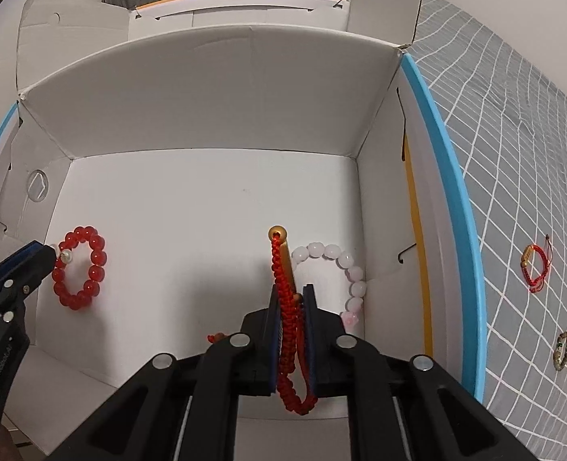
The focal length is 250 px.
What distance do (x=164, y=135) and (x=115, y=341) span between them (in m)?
0.186

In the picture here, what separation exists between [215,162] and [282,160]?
6.1 cm

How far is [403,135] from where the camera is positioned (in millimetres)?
121

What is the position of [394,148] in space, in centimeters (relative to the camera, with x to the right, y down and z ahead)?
(6.7, -5.1, 13.6)

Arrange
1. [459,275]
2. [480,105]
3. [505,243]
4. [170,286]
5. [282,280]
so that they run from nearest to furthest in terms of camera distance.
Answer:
[459,275]
[282,280]
[170,286]
[505,243]
[480,105]

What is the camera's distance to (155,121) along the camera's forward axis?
0.591ft

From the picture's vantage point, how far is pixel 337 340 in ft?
0.240

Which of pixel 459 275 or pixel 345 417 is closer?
pixel 459 275

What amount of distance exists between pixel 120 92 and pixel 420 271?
0.238 meters

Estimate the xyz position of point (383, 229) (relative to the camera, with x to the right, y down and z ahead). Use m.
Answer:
(0.065, 0.000, 0.152)

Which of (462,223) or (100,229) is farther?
(100,229)

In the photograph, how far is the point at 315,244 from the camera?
0.188m

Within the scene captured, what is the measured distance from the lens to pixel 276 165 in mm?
214

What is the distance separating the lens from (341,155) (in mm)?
219

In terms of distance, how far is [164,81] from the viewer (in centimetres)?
14.2

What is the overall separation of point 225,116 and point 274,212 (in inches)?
3.48

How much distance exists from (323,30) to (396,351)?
18.8 cm

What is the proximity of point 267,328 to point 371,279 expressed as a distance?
4.29 inches

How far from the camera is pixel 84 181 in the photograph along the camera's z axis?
0.676 ft

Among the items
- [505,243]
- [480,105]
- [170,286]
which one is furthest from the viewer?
[480,105]

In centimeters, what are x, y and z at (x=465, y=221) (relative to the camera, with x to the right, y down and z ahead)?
(6.7, -0.3, 7.4)

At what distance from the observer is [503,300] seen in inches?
6.85

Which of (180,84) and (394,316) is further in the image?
(180,84)
